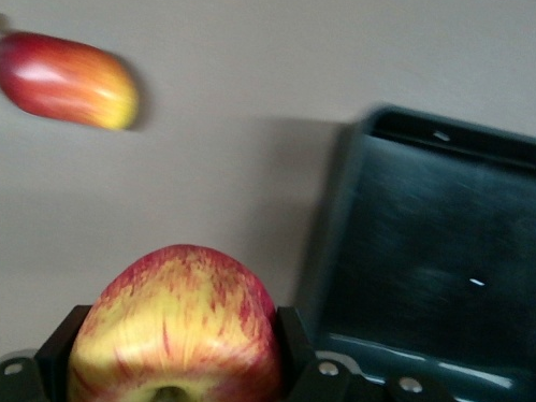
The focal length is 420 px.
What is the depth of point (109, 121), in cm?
32.5
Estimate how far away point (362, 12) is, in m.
0.337
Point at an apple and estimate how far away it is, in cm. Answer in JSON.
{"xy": [175, 353], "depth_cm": 11.0}
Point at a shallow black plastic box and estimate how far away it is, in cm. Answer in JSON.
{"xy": [425, 280], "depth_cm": 36.0}
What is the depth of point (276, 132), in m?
0.355
